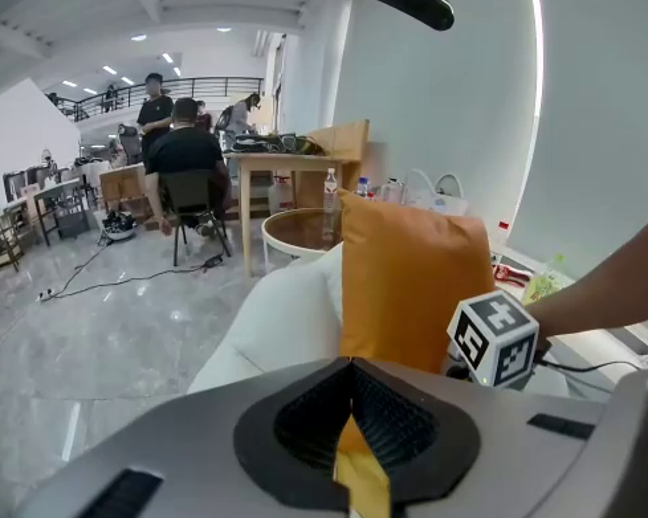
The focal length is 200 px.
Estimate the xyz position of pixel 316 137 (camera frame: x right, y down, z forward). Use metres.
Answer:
(-0.093, -1.117, 1.688)

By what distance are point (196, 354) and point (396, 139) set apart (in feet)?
5.04

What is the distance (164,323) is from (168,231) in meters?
0.76

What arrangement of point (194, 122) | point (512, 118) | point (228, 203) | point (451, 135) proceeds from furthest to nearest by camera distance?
point (228, 203) → point (194, 122) → point (451, 135) → point (512, 118)

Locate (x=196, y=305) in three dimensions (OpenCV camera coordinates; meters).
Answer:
(-0.679, 0.243, 0.983)

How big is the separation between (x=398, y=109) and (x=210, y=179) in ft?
4.21

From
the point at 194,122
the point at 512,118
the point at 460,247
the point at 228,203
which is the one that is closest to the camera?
the point at 460,247

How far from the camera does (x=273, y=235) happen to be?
87.0cm

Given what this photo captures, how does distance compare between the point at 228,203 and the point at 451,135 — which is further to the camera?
the point at 228,203

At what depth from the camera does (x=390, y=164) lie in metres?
1.19

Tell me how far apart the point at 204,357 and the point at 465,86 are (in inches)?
64.70

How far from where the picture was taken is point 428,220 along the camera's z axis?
372 mm

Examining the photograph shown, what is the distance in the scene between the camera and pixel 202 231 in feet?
5.30

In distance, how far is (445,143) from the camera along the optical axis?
0.81m

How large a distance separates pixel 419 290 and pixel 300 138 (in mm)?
1430

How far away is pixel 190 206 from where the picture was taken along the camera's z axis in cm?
124.6

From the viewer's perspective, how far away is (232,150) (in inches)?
41.45

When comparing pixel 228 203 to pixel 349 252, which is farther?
pixel 228 203

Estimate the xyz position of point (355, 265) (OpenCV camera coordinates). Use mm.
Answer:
(56, 12, 349)

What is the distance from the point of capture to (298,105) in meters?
2.12

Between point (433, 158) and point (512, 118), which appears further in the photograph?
point (433, 158)

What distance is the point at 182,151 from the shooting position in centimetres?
103.6

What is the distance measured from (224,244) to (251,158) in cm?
72.9
